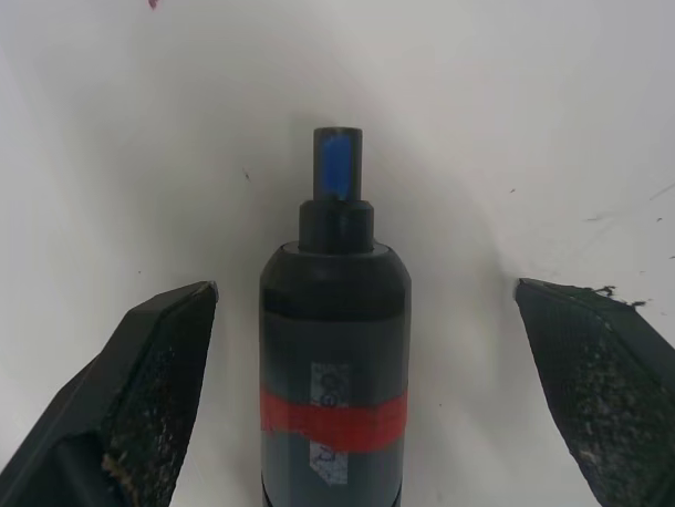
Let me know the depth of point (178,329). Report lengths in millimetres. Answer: 82 mm
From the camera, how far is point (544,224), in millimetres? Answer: 109 mm
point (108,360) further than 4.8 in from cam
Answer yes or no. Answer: No
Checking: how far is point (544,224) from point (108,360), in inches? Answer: 3.9 in
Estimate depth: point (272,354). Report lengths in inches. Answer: 3.4 in
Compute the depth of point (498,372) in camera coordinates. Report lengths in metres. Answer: 0.116 m
